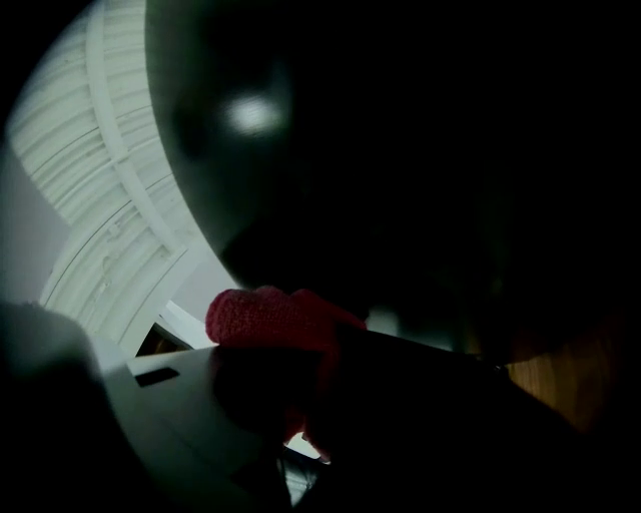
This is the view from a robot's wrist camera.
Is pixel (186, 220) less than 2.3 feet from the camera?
no
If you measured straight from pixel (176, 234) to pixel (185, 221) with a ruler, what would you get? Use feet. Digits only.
0.6
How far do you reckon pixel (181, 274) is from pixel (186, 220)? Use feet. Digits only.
2.1
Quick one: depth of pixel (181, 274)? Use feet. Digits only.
4.1
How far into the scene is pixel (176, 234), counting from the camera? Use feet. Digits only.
4.4
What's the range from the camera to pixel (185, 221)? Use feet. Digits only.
4.7
